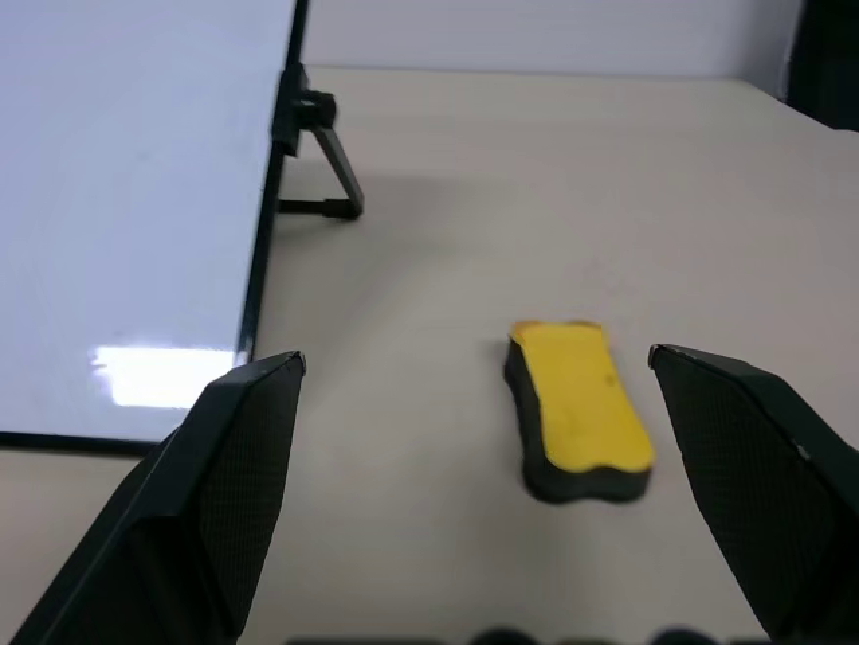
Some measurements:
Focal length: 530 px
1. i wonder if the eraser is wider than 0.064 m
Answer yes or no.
No.
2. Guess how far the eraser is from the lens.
It's roughly 0.18 m from the lens.
